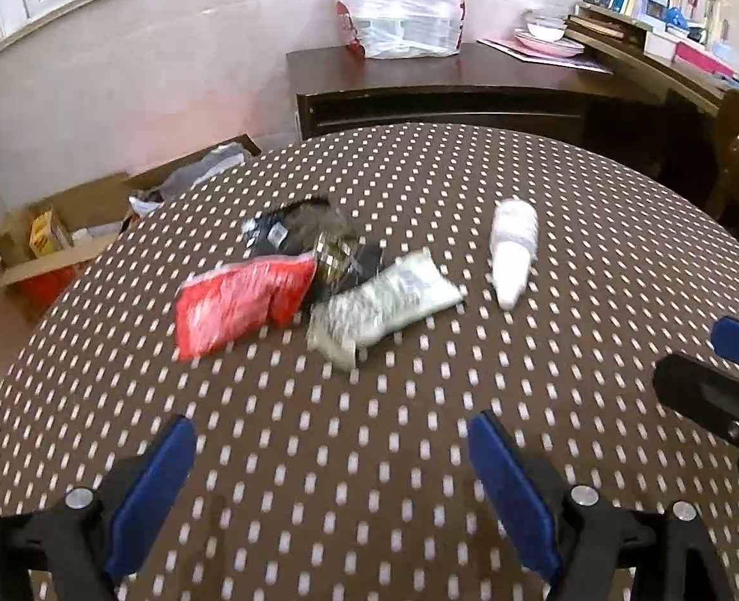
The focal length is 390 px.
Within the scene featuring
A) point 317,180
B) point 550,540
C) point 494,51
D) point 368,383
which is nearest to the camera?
point 550,540

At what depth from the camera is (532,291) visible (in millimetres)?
187

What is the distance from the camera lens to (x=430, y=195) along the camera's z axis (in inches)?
9.50

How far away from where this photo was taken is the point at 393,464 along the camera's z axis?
0.13m

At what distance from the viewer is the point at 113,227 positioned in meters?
0.99

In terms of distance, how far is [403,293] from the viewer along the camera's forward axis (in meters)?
0.17

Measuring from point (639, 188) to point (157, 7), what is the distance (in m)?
1.02

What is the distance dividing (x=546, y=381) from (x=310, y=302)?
0.360 feet

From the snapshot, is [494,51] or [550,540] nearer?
[550,540]

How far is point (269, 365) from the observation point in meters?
0.16

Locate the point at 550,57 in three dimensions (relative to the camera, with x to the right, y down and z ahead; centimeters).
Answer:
(48.5, -62.5, 80.0)

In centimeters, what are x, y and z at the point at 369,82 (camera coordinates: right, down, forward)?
(0.8, -37.6, 60.7)

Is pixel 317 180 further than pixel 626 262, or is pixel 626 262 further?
pixel 317 180

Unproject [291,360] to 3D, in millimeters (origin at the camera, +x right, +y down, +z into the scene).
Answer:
(-33, 25, 162)

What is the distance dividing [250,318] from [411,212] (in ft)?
0.38

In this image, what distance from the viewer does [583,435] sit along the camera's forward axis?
0.14 m

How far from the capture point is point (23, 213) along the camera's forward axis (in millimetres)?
804

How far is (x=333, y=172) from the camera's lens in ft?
0.86

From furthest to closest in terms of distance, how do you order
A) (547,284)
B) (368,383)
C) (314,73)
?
(314,73), (547,284), (368,383)

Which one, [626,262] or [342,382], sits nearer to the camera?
[342,382]

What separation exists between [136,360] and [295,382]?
3.17 inches

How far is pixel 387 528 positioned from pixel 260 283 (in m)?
0.11

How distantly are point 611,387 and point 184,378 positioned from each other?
190 millimetres
